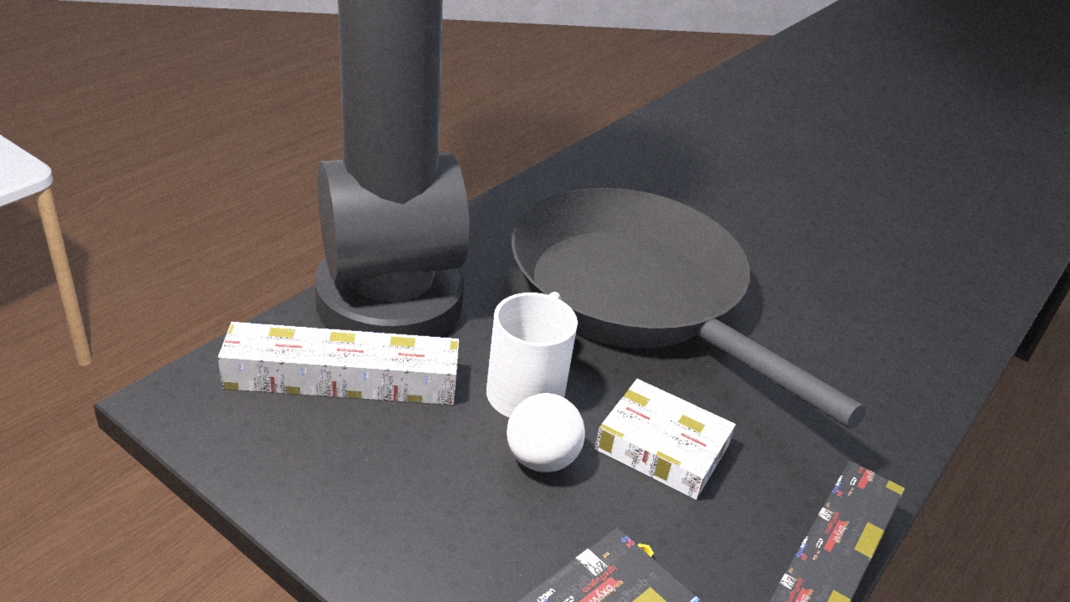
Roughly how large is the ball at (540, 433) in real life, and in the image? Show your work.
Physical span ≈ 6.0 cm
Edge pixels: (506, 433), (584, 433)
Apparent span = 584 − 506 = 78 px
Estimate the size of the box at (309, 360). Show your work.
Physical span ≈ 19.4 cm
Edge pixels: (219, 354), (456, 372)
Apparent span = √((456 − 219)² + (372 − 354)²) = 238 px
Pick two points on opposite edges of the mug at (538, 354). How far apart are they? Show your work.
Physical span ≈ 6.5 cm
Edge pixels: (491, 350), (570, 358)
Apparent span = √((570 − 491)² + (358 − 350)²) = 79 px
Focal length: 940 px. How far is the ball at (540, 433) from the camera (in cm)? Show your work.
Distance from the camera = focal length × physical span ÷ apparent span = 940 × 6.0 ÷ 78 = 72.3 cm
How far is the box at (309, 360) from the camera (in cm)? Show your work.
Distance from the camera = focal length × physical span ÷ apparent span = 940 × 19.4 ÷ 238 = 76.6 cm
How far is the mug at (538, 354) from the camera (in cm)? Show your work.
Distance from the camera = focal length × physical span ÷ apparent span = 940 × 6.5 ÷ 79 = 77.3 cm
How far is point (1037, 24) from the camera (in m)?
1.766
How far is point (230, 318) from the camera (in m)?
2.148
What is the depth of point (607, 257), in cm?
100.1
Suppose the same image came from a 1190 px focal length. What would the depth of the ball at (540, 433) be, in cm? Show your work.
Distance from the camera = focal length × physical span ÷ apparent span = 1190 × 6.0 ÷ 78 = 91.5 cm
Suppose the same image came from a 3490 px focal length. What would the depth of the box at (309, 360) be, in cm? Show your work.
Distance from the camera = focal length × physical span ÷ apparent span = 3490 × 19.4 ÷ 238 = 284.5 cm
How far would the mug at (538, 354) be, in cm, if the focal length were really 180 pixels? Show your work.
Distance from the camera = focal length × physical span ÷ apparent span = 180 × 6.5 ÷ 79 = 14.8 cm
